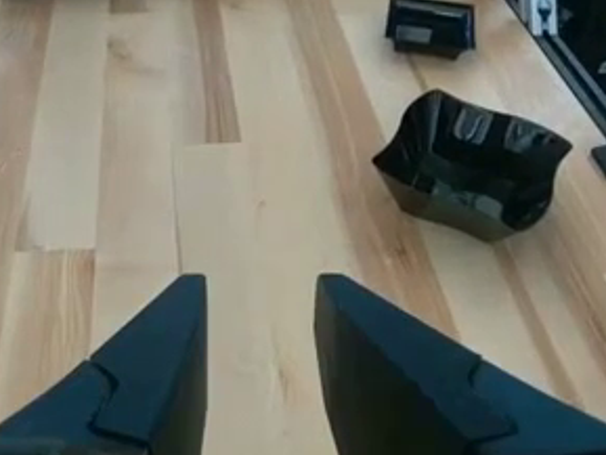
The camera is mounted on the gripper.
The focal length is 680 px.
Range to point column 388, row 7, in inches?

around 20.1 inches

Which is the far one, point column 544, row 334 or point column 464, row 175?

point column 464, row 175

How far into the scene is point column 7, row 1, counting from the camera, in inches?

around 20.0 inches

